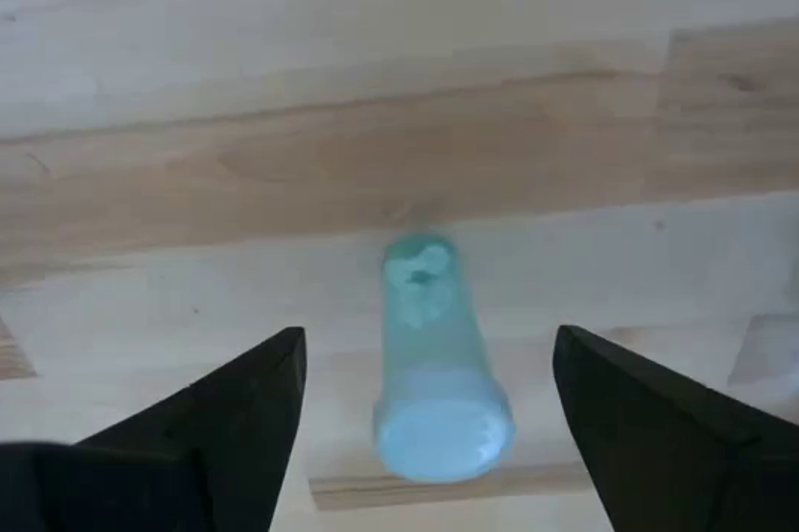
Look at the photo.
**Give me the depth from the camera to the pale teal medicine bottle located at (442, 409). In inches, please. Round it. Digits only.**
3

